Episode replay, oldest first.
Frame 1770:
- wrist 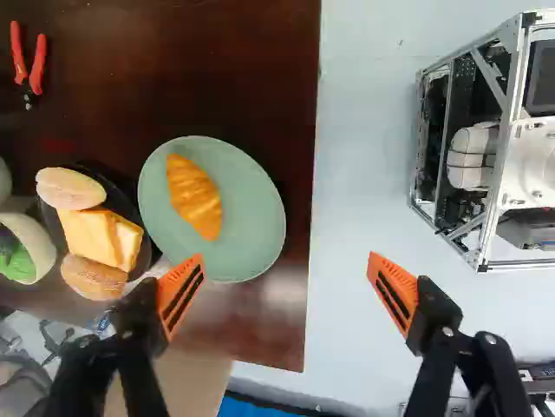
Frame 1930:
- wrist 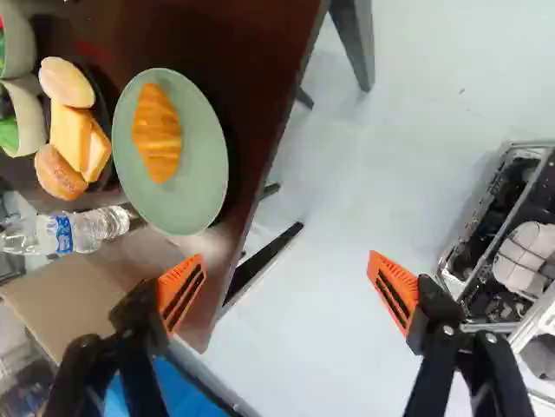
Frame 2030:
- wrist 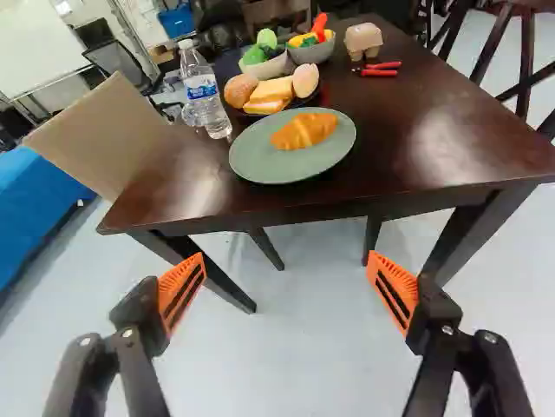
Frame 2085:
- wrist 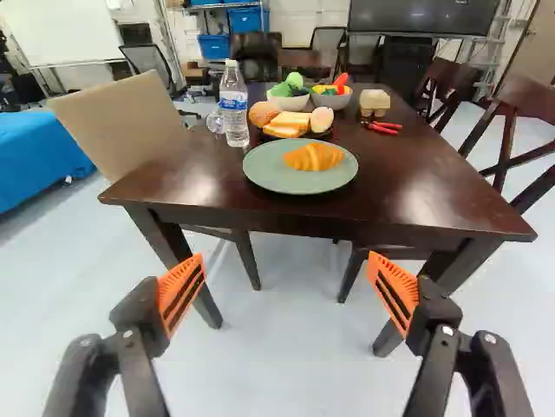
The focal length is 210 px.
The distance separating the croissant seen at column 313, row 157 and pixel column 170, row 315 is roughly 387 millimetres.
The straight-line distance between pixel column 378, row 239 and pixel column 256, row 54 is 3086 millimetres.
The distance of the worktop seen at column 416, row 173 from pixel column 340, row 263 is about 726 millimetres.
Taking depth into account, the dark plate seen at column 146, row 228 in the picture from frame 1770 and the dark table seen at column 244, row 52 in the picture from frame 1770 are 311 millimetres apart.
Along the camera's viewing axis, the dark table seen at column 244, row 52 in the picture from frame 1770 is 253 millimetres out.
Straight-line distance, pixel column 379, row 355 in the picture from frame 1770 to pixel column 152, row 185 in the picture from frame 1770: 1745 millimetres.
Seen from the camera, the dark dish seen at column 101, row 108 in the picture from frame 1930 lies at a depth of 368 millimetres.
